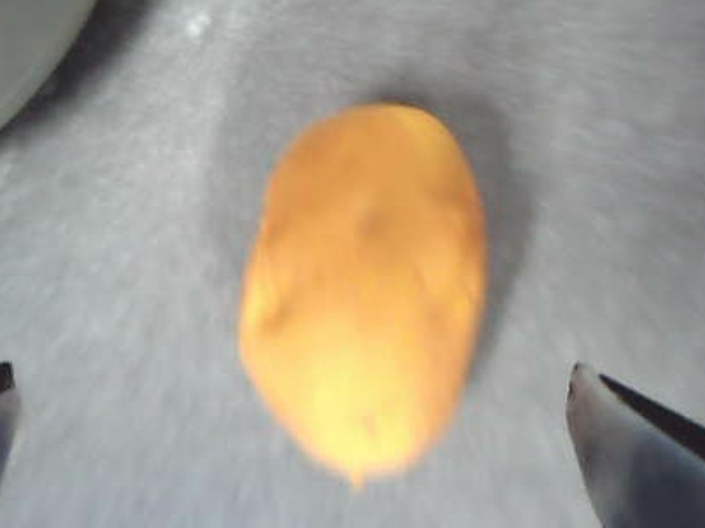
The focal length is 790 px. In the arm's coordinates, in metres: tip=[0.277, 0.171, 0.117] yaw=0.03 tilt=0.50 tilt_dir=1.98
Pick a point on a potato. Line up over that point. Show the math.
Potato: pixel (364, 287)
Spot straight below the gripper: (338, 362)
Error right in the image ≈ 0.006 m
Error up in the image ≈ 0.017 m
Image right, in the arm's axes = (cos(yaw), sin(yaw)) = (cos(0.03), sin(0.03)) = (1.000, 0.030)
Image up, in the arm's axes = (-sin(yaw), cos(yaw)) = (-0.030, 1.000)
Move = error right × image right + error up × image up = 0.006 × (1.000, 0.030) + 0.017 × (-0.030, 1.000) = (0.005, 0.017) m
Goal = tip + move = (0.277, 0.171) + (0.005, 0.017) = (0.282, 0.188) m
Distance to move = √(0.005² + 0.017²) = 0.018 m
Lined up before the move (within 0.02 m)? 0.018 < 0.02, so yes
